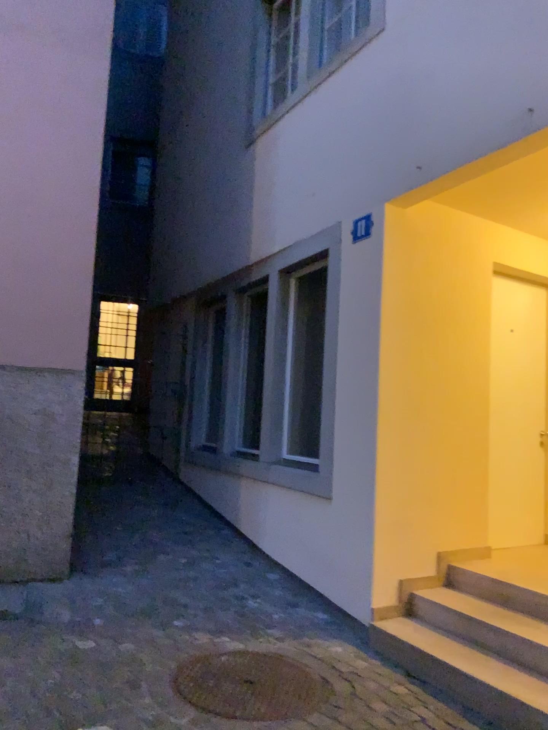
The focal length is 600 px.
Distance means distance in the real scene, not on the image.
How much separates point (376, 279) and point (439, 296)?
533mm

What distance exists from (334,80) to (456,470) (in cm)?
289

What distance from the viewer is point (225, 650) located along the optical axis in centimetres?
309

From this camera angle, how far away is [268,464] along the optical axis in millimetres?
4777

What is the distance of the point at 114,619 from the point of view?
3375mm

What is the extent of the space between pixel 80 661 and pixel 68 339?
2.18 metres

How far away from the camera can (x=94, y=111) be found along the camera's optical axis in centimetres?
443

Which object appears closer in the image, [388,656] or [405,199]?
[388,656]

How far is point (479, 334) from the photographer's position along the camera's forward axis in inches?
167

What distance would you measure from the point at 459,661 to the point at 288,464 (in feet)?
6.36

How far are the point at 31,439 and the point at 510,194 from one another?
3496 mm

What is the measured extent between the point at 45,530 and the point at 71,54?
3433 millimetres

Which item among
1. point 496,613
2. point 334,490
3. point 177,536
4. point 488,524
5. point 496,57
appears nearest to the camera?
point 496,57

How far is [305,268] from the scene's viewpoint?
4.60 metres

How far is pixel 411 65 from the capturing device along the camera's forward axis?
3568mm

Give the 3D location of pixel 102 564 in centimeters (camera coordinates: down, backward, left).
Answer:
(148, -429, 121)

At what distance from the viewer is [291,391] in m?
4.73

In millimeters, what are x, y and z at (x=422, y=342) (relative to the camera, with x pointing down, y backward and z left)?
(-95, -3852, -955)

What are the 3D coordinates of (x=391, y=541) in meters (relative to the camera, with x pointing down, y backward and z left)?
(1.10, -3.58, -0.70)

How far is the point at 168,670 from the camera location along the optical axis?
281 centimetres

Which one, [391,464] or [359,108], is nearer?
[391,464]

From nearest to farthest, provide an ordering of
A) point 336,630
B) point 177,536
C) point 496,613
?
point 496,613
point 336,630
point 177,536
